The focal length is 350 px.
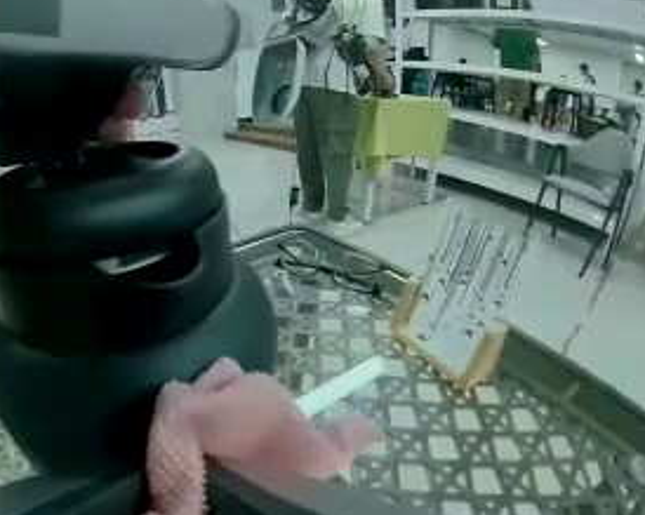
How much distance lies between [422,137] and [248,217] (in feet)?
4.157

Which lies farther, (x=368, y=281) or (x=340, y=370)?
(x=368, y=281)

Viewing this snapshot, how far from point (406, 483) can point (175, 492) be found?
0.235 meters

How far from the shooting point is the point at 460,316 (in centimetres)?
34.0

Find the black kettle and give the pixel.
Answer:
(118, 316)

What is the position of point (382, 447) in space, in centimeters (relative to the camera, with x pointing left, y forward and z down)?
(-5.6, 27.7, 14.8)

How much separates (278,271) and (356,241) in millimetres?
1723

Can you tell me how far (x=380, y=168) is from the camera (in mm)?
2188

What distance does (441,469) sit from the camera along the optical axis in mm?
265

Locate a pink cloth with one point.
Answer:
(224,433)

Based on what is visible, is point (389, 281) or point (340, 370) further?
point (389, 281)

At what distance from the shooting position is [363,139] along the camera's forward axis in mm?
2113

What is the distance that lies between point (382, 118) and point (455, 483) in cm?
205.9

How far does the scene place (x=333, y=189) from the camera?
2.160 m

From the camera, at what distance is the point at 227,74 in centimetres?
496.8

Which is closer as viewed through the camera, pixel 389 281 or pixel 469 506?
pixel 469 506

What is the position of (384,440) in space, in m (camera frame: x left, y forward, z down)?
(-0.058, 0.283, 0.145)

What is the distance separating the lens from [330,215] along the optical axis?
88.29 inches

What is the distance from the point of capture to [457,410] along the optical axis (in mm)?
319
